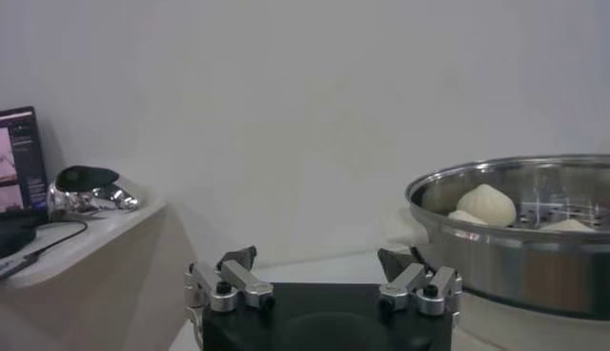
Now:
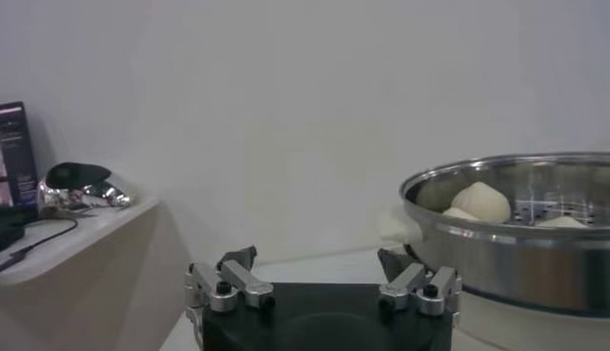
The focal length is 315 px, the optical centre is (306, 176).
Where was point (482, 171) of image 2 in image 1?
[488, 173]
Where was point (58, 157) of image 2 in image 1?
[67, 160]
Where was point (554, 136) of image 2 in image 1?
[559, 138]
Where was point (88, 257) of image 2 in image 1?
[96, 258]
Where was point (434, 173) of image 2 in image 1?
[439, 175]
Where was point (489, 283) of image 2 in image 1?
[495, 286]
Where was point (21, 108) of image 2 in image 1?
[31, 112]
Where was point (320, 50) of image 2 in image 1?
[325, 53]
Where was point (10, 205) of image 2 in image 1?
[21, 208]
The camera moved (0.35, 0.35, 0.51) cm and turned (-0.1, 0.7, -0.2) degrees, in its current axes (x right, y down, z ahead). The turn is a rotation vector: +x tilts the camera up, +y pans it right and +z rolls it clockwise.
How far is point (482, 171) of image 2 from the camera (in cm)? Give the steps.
Same point in image 1: (488, 173)
Lens distortion: small
Corrected for the turn = (488, 173) rotated by (0.1, -0.7, 0.2) degrees = (483, 173)
Parallax in y = 173 - 171 = 2 px, too small to triangulate
Depth ≈ 46.3 cm
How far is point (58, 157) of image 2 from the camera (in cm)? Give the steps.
Same point in image 1: (67, 160)
Lens distortion: small
Corrected for the turn = (67, 160) rotated by (0.1, -0.7, 0.2) degrees = (61, 158)
Parallax in x = 61 - 58 = 3 px, too small to triangulate
Depth ≈ 69.5 cm
